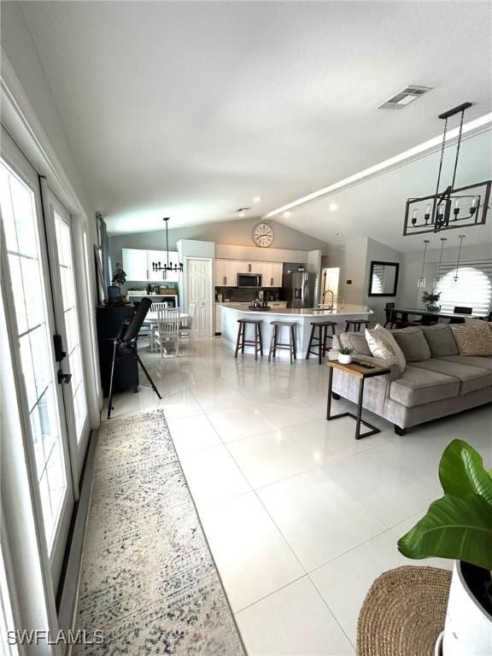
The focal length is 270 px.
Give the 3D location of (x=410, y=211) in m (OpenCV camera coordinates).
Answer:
(2.52, -1.78, 4.21)

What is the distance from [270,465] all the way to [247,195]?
4.33 meters

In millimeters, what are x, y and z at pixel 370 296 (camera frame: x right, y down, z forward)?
(3596, -902, 7957)

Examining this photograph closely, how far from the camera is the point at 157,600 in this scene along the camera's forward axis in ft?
4.19

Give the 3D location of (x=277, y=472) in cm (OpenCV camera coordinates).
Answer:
(24, 112, 213)

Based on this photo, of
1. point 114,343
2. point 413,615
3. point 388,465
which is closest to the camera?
point 413,615

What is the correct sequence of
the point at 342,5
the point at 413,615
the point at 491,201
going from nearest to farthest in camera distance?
the point at 413,615 < the point at 342,5 < the point at 491,201

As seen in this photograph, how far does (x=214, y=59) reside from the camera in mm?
1497

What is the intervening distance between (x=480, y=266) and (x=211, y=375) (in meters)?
7.07

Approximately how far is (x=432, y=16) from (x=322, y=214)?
5.68 meters

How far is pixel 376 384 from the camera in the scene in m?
2.82

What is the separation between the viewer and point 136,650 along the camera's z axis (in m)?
1.10

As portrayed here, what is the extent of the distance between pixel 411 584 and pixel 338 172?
189 inches

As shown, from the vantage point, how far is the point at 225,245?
7453 millimetres

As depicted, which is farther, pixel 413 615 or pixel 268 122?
pixel 268 122

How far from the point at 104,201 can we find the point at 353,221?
5.70 meters

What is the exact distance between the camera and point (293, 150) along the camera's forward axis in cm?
310

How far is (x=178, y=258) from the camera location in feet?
23.2

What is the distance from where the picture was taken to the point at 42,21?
3.53 feet

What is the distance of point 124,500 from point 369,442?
2096mm

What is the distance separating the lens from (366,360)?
2.84 meters

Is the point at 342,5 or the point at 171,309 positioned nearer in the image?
the point at 342,5

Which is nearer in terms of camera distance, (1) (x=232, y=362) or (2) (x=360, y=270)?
(1) (x=232, y=362)
